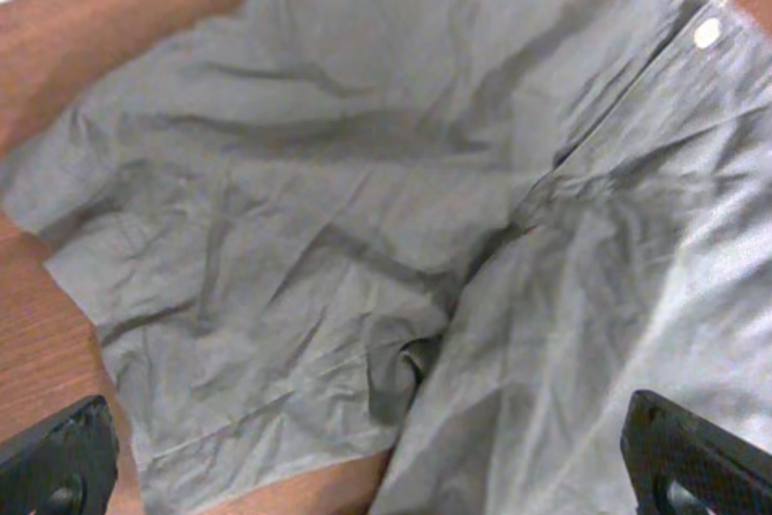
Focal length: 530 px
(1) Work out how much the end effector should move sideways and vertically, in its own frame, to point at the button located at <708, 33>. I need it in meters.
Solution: right: 0.245 meters, then up: 0.038 meters
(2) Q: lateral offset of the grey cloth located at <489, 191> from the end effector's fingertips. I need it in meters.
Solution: right: 0.080 meters
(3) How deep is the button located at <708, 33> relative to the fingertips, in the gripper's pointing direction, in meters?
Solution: around 0.339 meters
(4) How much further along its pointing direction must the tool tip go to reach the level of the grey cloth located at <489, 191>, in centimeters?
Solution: around 26.9 centimeters
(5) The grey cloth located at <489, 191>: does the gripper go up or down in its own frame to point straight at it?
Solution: down
